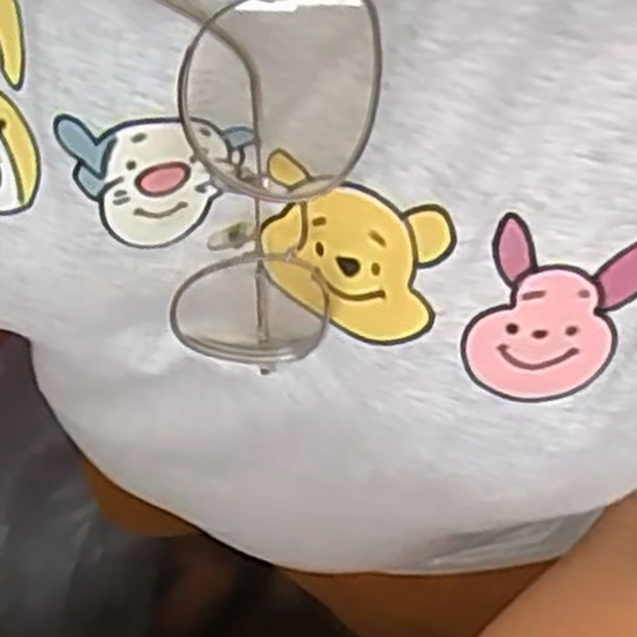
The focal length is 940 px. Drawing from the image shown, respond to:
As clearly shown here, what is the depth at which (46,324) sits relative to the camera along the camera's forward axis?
301mm

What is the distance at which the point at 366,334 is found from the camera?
0.25 m

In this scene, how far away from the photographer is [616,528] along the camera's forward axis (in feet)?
1.13

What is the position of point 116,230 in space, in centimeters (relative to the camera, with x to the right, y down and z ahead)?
(-5.8, -2.5, 26.5)

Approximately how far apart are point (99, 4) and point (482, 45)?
9.2 centimetres

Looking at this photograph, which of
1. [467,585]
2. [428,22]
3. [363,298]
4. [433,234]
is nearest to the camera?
[428,22]

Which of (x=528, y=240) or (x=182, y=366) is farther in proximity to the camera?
(x=182, y=366)

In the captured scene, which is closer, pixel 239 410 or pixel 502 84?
pixel 502 84

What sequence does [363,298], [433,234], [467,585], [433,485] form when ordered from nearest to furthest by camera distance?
1. [433,234]
2. [363,298]
3. [433,485]
4. [467,585]

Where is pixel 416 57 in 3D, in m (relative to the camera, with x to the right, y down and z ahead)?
(0.022, -0.058, 0.210)

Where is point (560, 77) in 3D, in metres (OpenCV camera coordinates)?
(0.049, -0.049, 0.194)

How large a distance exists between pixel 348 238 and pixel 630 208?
2.78 inches

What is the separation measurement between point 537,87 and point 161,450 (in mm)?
245

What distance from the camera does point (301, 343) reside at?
27.8cm

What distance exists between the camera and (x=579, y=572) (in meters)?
0.35

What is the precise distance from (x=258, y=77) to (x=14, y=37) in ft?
0.22

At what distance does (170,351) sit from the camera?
311 mm

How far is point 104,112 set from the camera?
9.40 inches

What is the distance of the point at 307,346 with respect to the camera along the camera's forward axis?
0.28 meters

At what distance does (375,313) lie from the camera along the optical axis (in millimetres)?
249

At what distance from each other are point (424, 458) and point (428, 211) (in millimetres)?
83

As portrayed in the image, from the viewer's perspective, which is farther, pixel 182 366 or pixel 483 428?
pixel 182 366

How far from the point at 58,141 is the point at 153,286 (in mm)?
56
